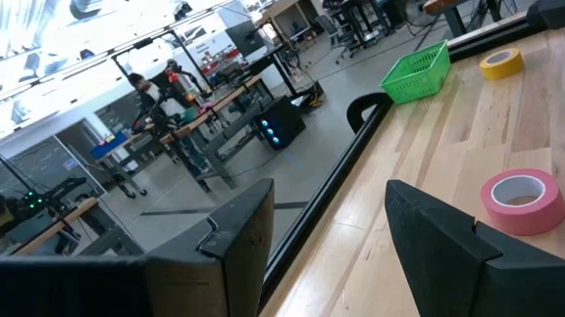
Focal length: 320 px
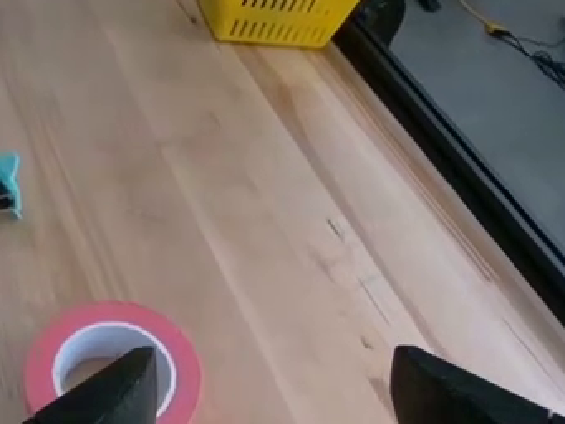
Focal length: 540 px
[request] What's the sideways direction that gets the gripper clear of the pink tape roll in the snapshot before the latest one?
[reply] left
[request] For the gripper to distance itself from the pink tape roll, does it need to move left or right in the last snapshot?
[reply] right
